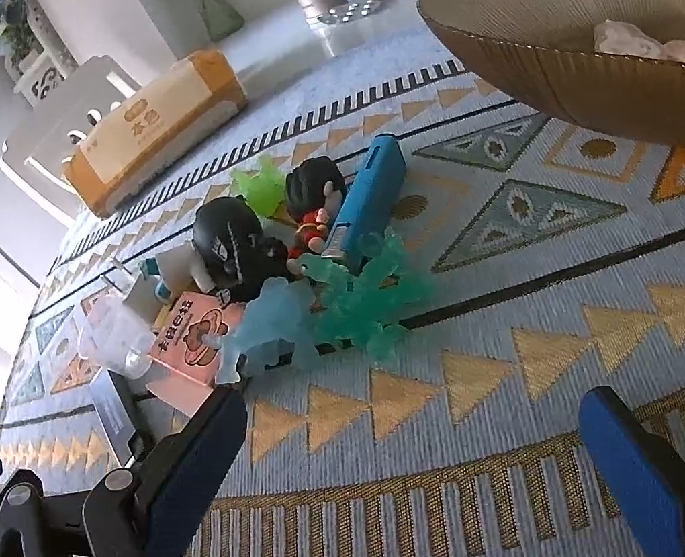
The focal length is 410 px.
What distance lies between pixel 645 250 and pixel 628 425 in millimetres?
83

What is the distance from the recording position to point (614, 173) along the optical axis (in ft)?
0.50

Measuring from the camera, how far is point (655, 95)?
0.307ft

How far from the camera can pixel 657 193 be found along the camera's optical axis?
135 mm

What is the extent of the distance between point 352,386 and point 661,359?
0.360ft

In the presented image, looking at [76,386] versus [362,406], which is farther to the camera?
[76,386]

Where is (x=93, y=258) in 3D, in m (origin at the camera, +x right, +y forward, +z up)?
(-0.243, 0.349, 0.018)

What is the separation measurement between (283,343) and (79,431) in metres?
0.17

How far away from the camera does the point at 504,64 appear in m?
0.13

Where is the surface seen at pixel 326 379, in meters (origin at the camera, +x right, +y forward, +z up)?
(-0.007, 0.158, -0.039)

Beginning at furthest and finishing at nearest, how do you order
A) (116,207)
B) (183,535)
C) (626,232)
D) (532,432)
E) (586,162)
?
1. (116,207)
2. (586,162)
3. (626,232)
4. (532,432)
5. (183,535)

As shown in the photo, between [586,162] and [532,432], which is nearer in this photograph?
[532,432]

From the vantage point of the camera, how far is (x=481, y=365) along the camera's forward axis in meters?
0.13

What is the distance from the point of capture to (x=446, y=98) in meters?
0.24

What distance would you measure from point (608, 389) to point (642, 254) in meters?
0.07

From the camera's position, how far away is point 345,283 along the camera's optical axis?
0.16 metres

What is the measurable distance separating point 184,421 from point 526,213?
0.18 metres

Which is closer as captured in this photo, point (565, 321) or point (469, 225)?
point (565, 321)

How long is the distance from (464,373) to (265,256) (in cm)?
9.3

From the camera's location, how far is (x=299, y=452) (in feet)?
0.47

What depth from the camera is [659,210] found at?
0.427 ft

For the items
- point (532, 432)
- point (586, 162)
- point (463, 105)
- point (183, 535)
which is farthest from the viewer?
point (463, 105)

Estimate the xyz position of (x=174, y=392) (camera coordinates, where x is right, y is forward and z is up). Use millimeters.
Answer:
(-78, 174, -51)
